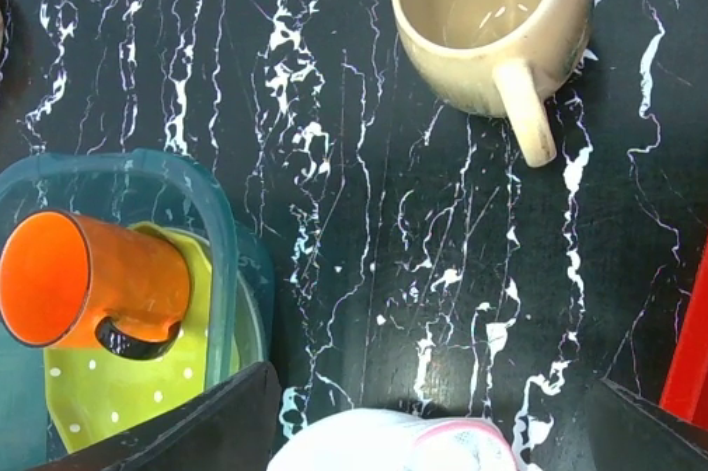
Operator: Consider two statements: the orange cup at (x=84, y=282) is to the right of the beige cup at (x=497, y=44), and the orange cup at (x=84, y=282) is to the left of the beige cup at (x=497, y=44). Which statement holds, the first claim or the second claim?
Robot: The second claim.
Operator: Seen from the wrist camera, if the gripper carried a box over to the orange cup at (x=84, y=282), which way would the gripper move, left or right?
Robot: Left.
